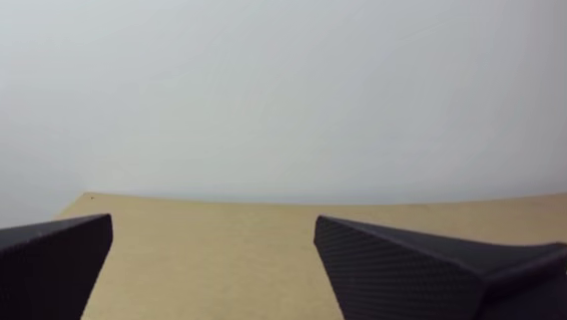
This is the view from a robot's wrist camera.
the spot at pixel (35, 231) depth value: 6 centimetres.
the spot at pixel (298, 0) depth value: 53 centimetres.
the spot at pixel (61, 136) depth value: 51 centimetres.
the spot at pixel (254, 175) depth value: 58 centimetres.
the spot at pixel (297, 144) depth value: 58 centimetres.
